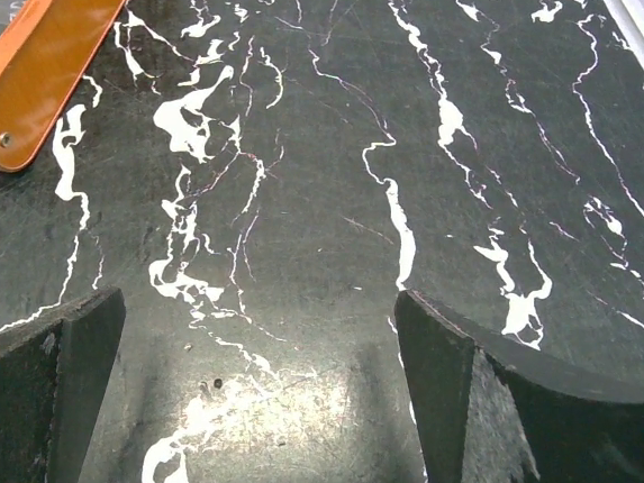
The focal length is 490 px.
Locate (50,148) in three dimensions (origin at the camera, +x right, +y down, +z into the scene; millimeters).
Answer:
(-124, -42, 211)

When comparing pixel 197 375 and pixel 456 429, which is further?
pixel 197 375

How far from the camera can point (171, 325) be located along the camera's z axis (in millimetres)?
181

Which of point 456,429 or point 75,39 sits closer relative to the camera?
point 456,429

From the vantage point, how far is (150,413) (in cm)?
16.7

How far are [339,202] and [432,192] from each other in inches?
1.64

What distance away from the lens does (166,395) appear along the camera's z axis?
0.170 metres

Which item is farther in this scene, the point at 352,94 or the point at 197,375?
the point at 352,94

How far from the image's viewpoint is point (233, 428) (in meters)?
0.168

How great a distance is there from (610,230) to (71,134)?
244 mm

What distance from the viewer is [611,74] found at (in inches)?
10.38

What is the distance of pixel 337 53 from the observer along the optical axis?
253 millimetres

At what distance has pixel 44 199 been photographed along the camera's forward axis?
0.199m

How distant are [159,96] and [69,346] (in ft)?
0.516

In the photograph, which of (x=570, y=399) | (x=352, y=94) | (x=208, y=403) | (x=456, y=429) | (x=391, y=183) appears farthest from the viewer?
(x=352, y=94)

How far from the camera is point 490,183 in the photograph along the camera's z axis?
8.85 inches

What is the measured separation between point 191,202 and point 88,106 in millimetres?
76

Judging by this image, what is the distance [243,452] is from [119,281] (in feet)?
0.264

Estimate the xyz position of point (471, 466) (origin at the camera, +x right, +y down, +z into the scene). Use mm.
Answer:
(28, 43, 96)

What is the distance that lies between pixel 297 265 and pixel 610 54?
21.0cm

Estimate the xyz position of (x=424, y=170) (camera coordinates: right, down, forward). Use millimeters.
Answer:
(46, -32, 225)

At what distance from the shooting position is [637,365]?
19.4 centimetres

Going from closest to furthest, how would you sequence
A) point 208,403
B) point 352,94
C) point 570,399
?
point 570,399
point 208,403
point 352,94
